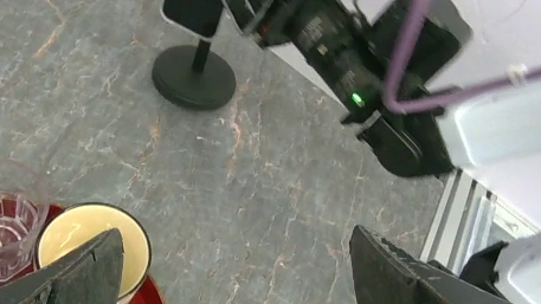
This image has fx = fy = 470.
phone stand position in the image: (193, 79)
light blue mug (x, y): no light blue mug in this image
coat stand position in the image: not in view
